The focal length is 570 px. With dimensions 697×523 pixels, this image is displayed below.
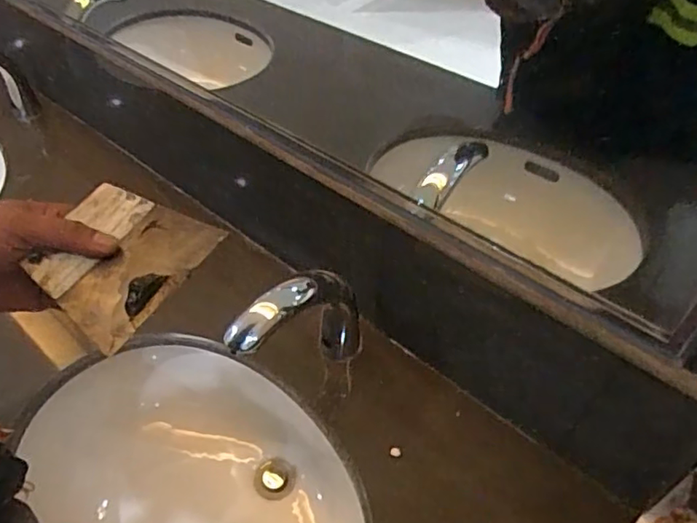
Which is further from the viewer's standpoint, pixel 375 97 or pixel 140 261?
pixel 375 97

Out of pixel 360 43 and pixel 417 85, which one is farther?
pixel 360 43

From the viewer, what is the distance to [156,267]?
1.207 feet

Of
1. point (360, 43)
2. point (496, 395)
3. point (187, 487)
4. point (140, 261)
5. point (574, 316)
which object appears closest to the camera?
point (140, 261)

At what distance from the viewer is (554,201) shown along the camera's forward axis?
101.0cm

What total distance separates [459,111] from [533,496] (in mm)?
728

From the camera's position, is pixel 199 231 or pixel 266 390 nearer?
pixel 199 231

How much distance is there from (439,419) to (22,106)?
0.936 metres

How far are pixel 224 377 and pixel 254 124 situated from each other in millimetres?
361

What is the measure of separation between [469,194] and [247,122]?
48.5cm

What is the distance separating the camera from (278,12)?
144.2cm

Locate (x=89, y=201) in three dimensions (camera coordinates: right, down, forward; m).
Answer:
(-0.182, -0.042, 0.390)

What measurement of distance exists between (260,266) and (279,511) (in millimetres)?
336

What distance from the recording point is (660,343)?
46.9cm

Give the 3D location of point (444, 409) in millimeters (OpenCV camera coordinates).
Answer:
(111, 172, 673)

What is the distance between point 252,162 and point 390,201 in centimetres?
77.8

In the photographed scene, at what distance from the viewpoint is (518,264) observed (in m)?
0.525

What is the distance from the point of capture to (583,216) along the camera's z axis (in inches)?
38.45

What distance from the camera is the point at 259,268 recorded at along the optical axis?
31.20 inches

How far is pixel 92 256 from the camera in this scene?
366mm

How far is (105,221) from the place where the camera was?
388 mm

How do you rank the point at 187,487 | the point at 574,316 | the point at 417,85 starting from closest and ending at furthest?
the point at 574,316, the point at 187,487, the point at 417,85

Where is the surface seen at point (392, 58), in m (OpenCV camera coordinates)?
(0.095, -0.440, 1.256)
